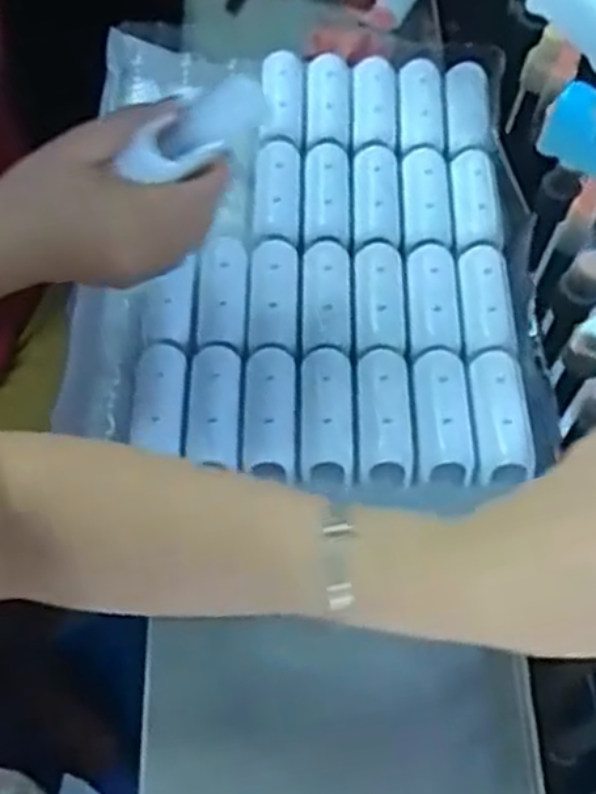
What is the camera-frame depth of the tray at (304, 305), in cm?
59.1
